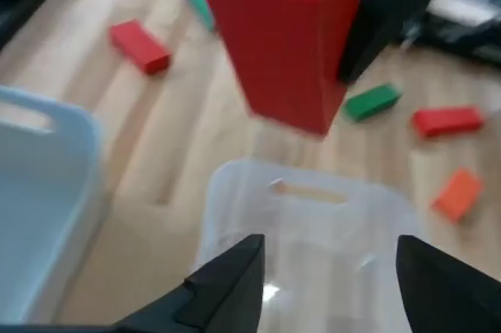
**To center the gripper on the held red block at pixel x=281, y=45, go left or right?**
left

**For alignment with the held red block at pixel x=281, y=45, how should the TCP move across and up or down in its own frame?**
left: 17 mm; up: 57 mm

